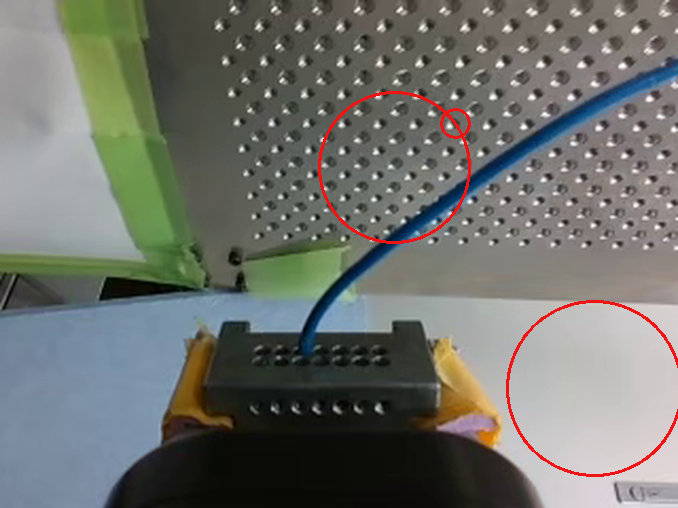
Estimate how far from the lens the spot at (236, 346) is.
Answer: roughly 11.9 centimeters
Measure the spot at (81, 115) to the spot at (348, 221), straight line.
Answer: roughly 17.7 centimeters
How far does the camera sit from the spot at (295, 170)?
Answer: roughly 39.3 centimeters
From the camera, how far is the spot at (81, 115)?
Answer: roughly 36.6 centimeters
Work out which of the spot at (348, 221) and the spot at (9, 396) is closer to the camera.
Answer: the spot at (348, 221)
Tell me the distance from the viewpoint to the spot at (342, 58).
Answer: roughly 33.4 centimeters
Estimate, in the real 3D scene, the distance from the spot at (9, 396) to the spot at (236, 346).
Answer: roughly 49.7 centimeters
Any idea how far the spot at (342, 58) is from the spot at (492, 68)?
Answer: roughly 7.7 centimeters
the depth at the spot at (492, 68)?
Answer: roughly 33.2 centimeters
